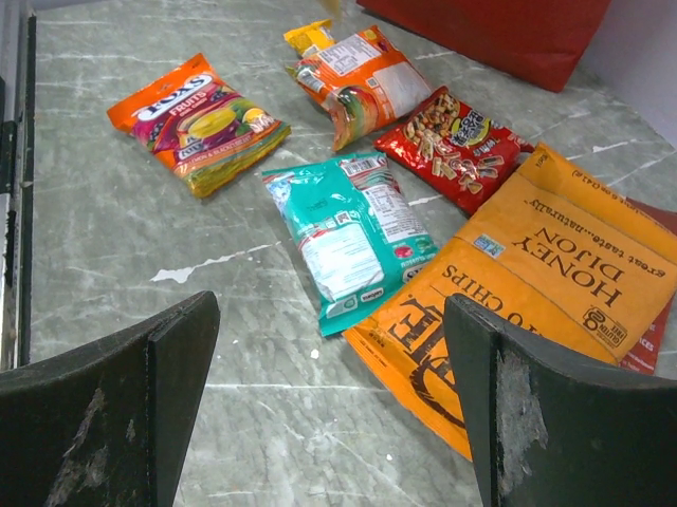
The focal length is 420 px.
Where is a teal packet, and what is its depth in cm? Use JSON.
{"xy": [363, 243], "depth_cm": 36.9}
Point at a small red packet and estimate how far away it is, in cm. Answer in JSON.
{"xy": [452, 147], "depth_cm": 44.2}
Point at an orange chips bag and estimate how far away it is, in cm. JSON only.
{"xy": [555, 254], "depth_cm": 35.9}
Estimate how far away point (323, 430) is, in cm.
31.9
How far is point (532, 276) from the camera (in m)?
0.345
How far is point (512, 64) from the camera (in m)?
0.534
